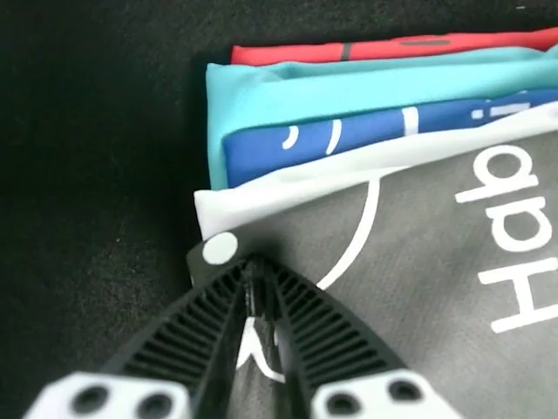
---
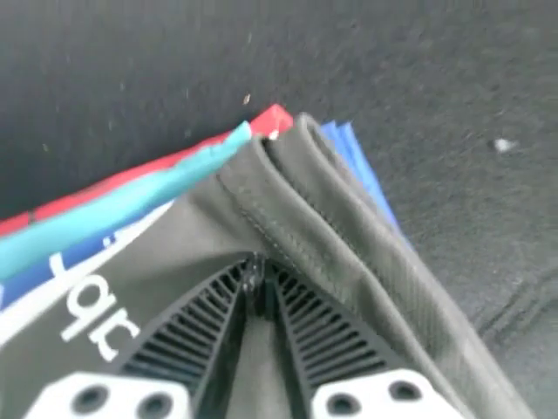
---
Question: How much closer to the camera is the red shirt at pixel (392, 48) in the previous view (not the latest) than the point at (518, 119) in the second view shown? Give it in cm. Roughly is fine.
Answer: 5

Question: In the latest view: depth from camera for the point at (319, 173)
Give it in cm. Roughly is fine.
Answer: 13

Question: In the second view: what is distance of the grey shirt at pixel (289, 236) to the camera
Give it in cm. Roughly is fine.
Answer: 13

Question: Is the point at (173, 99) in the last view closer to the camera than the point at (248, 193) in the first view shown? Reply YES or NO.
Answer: NO

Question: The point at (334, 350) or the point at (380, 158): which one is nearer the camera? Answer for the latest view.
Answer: point at (334, 350)

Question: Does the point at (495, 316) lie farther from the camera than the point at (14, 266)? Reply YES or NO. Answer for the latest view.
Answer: YES

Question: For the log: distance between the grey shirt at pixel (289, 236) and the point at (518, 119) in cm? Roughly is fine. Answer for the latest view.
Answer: 14

